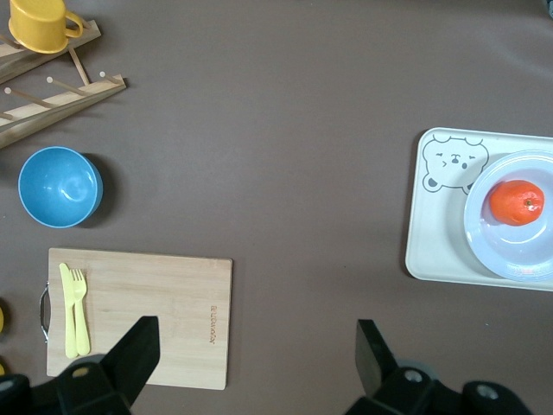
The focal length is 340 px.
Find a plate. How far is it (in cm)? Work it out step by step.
Pixel: (517, 252)
Edge pixels: (508, 155), (508, 278)
Size in pixels = 278 - 155 = 123 px
Physical size ≈ 21.5 cm
Distance = focal length * physical size / size in pixels = 340 * 21.5 / 123 = 59.4 cm
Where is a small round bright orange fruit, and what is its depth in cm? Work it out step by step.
Pixel: (517, 201)
Edge pixels: (516, 180), (516, 225)
Size in pixels = 225 - 180 = 45 px
Physical size ≈ 7.5 cm
Distance = focal length * physical size / size in pixels = 340 * 7.5 / 45 = 56.7 cm
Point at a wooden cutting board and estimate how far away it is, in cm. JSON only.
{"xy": [183, 290], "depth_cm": 59.2}
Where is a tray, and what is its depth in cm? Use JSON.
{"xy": [438, 255], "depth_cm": 59.0}
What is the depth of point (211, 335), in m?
0.596
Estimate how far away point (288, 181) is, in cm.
59.4
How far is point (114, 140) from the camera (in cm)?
59.6
